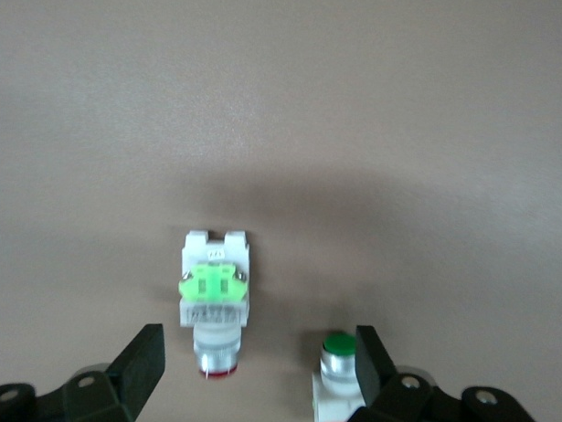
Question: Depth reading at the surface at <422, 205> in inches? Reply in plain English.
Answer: That's 8.8 inches.

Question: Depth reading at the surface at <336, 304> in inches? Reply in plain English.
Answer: That's 9.0 inches.

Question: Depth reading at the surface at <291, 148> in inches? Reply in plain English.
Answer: That's 8.5 inches.

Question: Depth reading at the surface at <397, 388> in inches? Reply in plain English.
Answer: That's 4.1 inches.

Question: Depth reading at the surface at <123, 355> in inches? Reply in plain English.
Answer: That's 4.9 inches.

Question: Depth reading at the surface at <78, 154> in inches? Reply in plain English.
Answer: That's 8.4 inches.

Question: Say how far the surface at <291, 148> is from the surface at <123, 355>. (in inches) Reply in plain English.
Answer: 5.6 inches

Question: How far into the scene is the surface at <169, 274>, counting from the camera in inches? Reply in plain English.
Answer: Looks like 8.8 inches.

